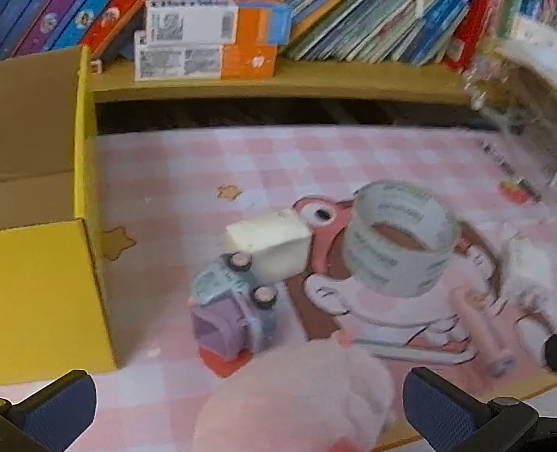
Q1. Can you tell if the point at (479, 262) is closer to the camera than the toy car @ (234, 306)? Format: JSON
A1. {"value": false}

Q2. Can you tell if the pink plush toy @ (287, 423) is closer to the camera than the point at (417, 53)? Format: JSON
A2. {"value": true}

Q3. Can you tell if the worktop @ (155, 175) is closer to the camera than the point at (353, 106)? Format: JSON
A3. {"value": true}

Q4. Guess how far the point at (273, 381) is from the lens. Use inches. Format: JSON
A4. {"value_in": 7.4}

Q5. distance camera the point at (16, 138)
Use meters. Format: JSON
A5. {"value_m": 0.348}

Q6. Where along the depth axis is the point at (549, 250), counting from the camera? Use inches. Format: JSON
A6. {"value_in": 15.9}

